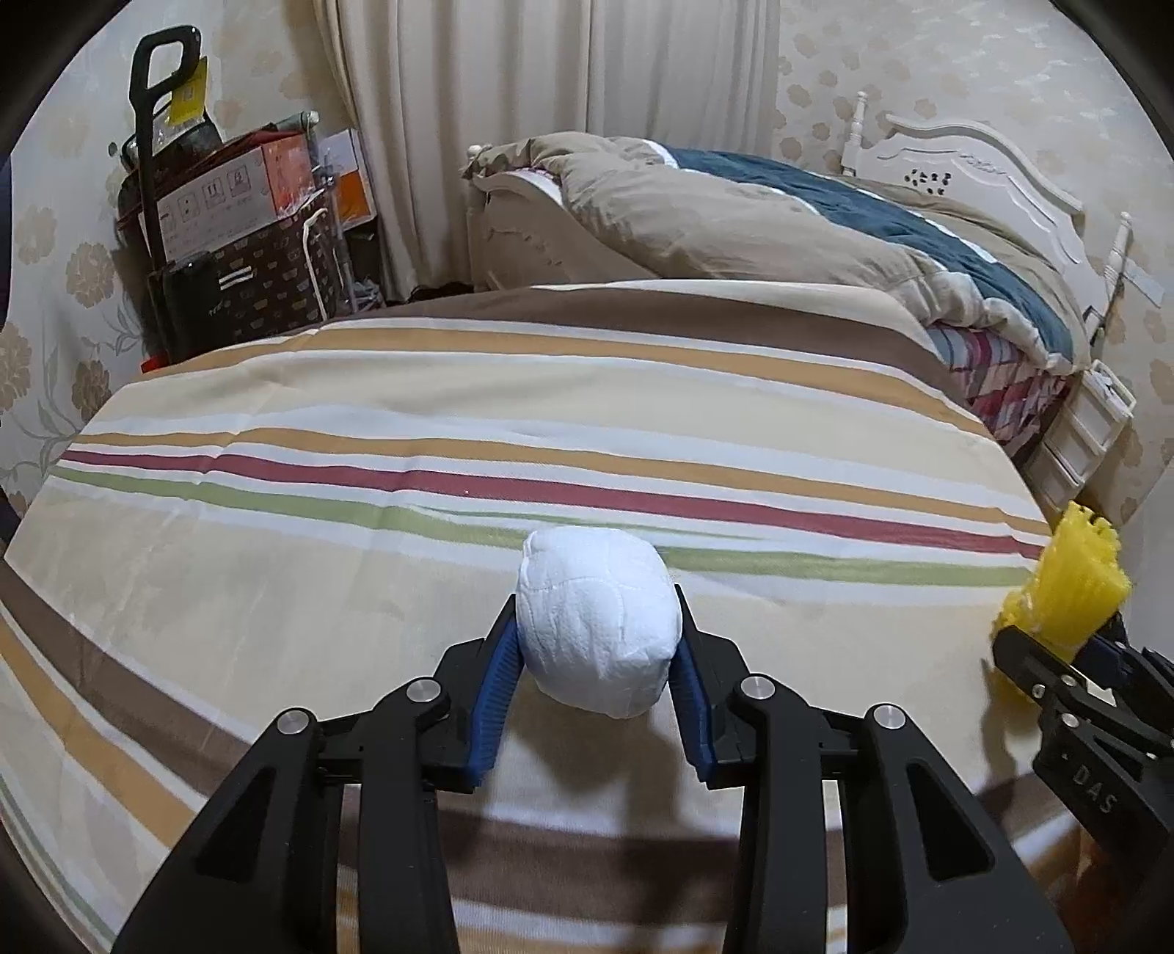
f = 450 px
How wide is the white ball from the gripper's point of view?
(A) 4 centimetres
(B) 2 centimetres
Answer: A
